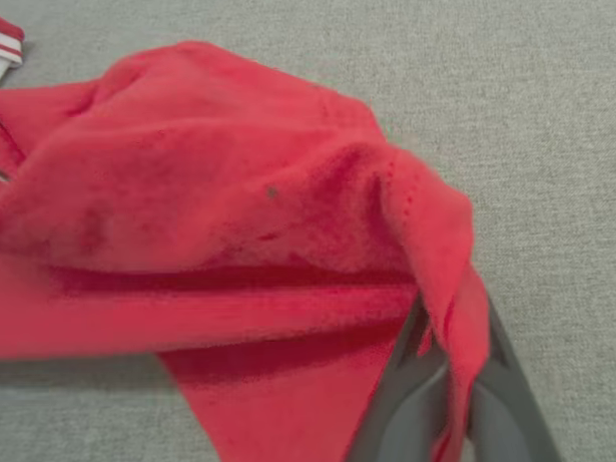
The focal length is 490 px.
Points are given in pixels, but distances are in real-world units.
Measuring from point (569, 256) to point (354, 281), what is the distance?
7.0 centimetres

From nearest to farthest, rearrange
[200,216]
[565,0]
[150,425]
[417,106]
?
1. [200,216]
2. [150,425]
3. [417,106]
4. [565,0]

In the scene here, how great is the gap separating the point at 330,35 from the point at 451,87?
0.248 ft

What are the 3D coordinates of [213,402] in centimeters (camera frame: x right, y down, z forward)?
(-2.7, 5.1, 15.6)

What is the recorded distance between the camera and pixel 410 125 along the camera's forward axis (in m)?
0.20

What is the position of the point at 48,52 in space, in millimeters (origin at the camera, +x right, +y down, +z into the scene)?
(-134, -94, 304)

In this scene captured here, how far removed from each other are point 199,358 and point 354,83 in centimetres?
13.1

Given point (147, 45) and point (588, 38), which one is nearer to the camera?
point (588, 38)

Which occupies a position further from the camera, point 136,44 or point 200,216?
point 136,44

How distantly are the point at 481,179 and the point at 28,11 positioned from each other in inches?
12.35

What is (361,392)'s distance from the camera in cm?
14.1

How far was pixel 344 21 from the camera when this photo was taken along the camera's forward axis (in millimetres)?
259

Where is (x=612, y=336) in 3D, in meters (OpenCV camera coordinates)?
(0.087, 0.030, 0.126)

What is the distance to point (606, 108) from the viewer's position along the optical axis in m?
0.18

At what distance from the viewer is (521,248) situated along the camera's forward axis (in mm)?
151

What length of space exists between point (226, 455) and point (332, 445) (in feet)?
0.10

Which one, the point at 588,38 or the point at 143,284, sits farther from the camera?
the point at 588,38

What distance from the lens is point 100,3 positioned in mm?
336

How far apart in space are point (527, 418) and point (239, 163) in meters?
0.09

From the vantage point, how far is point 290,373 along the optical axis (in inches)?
6.03

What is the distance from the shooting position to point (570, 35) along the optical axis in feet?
0.69

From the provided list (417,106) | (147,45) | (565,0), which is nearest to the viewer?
(417,106)

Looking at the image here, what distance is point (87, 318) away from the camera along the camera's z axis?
6.60 inches
